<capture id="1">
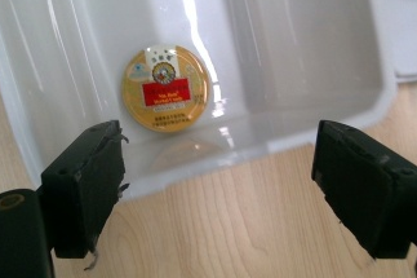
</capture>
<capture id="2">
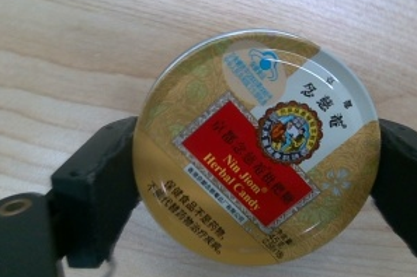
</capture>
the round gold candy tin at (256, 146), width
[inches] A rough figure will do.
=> 2
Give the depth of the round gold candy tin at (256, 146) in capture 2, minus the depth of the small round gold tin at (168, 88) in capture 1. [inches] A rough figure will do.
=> -6
